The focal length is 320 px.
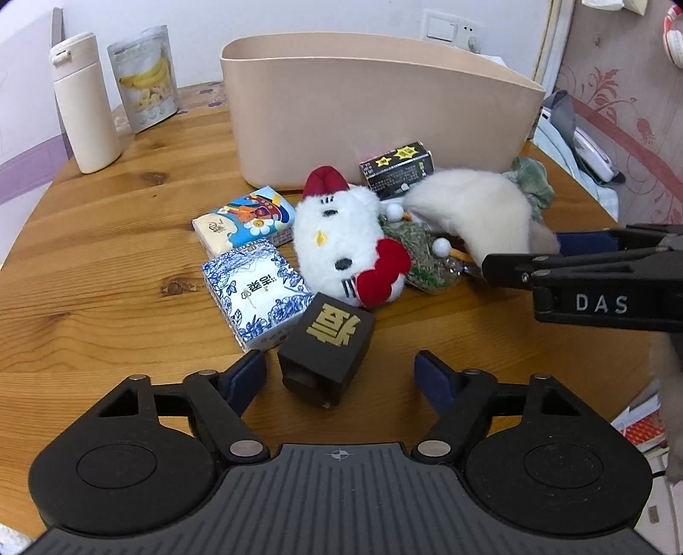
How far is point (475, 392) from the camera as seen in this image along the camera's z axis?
0.08 metres

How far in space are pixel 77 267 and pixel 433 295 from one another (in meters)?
0.27

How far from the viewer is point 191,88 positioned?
491mm

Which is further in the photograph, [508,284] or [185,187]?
[185,187]

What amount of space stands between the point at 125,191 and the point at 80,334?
0.548ft

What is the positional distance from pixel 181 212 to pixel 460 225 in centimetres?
21.2

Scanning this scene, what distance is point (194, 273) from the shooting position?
0.20 m

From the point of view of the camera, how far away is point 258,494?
4.7cm

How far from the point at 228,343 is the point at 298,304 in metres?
0.05

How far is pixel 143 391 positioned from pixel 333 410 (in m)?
0.09

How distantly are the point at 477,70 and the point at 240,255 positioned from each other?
0.35 metres

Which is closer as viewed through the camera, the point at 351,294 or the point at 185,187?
the point at 351,294

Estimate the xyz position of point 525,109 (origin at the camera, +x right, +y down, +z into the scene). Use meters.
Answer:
(0.159, -0.145, 0.210)

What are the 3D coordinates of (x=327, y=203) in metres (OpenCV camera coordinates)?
(-0.007, -0.040, 0.165)

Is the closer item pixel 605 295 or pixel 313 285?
pixel 605 295

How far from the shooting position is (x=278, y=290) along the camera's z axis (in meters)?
0.16

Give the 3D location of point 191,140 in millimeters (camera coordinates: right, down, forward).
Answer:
(-178, -168, 328)

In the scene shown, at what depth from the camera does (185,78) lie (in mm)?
495

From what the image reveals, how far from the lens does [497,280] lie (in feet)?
0.53

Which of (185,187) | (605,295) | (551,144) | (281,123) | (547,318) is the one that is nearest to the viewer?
(605,295)

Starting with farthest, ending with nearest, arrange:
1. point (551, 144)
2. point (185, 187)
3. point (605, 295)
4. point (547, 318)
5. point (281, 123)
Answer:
point (551, 144) → point (185, 187) → point (281, 123) → point (547, 318) → point (605, 295)

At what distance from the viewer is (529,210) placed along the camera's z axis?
0.18 metres

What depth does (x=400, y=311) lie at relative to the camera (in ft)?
0.61
